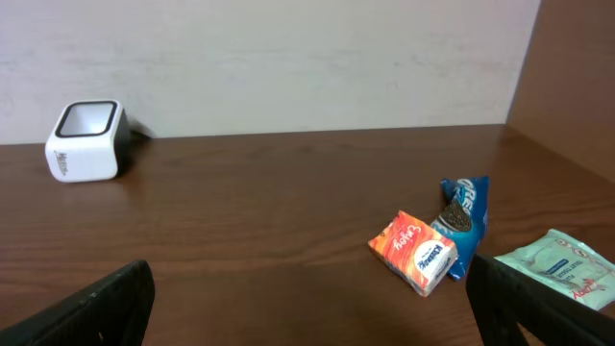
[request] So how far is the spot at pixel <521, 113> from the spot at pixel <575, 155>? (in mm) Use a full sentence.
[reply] The actual distance between the spot at pixel <521, 113> and the spot at pixel <575, 155> is close to 139 mm.
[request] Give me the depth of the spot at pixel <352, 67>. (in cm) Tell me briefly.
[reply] The depth of the spot at pixel <352, 67> is 57.7 cm.
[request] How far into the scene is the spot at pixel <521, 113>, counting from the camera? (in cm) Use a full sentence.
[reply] The spot at pixel <521, 113> appears at a camera distance of 63.4 cm.
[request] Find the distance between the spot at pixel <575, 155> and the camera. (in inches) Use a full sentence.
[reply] Seen from the camera, the spot at pixel <575, 155> lies at a depth of 20.9 in.
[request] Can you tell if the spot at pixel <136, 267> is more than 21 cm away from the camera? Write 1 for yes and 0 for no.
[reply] 0
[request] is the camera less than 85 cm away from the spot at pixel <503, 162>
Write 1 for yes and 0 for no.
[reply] 1
